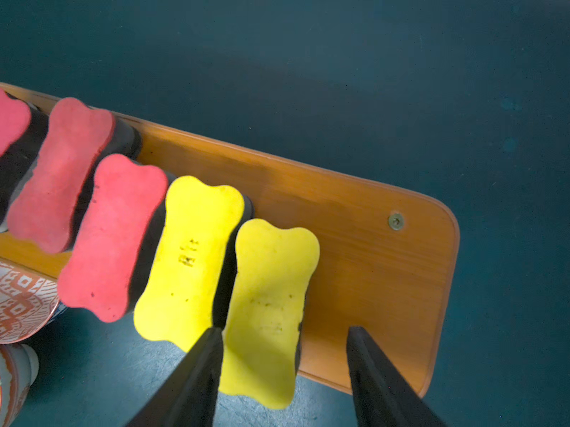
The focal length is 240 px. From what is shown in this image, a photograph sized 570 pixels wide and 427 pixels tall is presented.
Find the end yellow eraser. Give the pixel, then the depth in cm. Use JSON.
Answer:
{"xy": [270, 289], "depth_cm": 10.2}

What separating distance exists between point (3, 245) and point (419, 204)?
23.5 centimetres

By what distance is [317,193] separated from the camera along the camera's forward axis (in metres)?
0.13

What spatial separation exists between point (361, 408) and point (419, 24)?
0.37 meters

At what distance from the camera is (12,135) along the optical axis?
120 millimetres

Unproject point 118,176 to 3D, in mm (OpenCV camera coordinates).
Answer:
(-82, -17, 113)

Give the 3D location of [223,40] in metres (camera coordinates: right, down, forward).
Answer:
(-0.080, -0.209, 0.303)

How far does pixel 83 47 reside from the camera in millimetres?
312

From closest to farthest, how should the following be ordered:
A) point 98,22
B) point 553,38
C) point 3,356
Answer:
point 3,356
point 553,38
point 98,22

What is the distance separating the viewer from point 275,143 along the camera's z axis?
28.4 centimetres

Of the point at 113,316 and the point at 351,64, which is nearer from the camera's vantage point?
the point at 113,316

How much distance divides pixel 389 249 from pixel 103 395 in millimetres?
336

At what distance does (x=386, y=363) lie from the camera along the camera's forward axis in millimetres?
76

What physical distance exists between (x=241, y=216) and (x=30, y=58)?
44.2 centimetres

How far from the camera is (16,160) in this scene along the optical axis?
0.404 ft

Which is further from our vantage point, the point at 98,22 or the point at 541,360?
the point at 98,22

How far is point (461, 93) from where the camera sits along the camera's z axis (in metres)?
0.28

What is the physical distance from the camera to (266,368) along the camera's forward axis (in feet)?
0.32
